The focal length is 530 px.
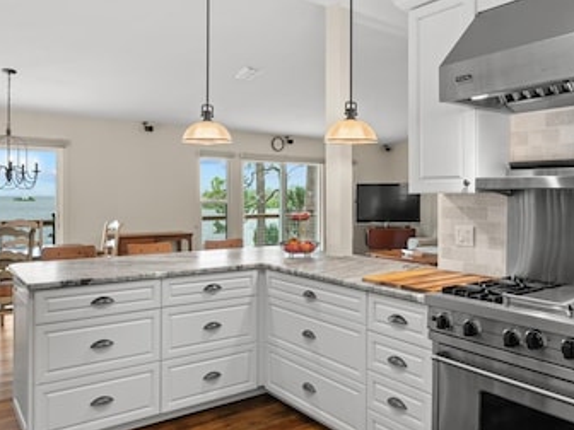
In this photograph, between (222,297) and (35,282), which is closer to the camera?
(35,282)

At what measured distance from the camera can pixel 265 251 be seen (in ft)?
13.9

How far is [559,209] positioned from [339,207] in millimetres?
1721

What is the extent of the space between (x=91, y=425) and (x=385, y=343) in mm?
1596

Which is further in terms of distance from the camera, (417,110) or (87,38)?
(87,38)

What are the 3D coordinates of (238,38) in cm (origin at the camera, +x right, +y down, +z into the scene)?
(-45, -168, 501)

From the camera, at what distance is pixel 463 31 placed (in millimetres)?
2485

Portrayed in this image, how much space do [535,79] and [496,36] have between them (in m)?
0.34

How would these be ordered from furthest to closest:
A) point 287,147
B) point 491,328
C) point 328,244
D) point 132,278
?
1. point 287,147
2. point 328,244
3. point 132,278
4. point 491,328

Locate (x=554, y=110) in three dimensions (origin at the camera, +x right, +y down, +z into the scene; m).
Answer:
(1.28, -0.50, 2.47)

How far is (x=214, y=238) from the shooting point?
8.32 m

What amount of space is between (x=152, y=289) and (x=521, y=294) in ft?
6.27

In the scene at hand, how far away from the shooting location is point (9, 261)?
15.8ft

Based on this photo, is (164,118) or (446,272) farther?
(164,118)

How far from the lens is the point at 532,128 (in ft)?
8.41

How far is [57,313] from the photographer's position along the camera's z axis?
2.74 meters

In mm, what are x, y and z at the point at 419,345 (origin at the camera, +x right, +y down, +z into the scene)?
(583, 570, 2329)

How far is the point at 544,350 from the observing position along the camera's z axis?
1.84m

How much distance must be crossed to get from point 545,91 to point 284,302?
185cm

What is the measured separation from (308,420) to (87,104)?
501 centimetres

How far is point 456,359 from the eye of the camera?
7.06 ft

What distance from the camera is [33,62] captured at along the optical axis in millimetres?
5201

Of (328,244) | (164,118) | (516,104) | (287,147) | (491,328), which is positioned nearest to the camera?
(491,328)
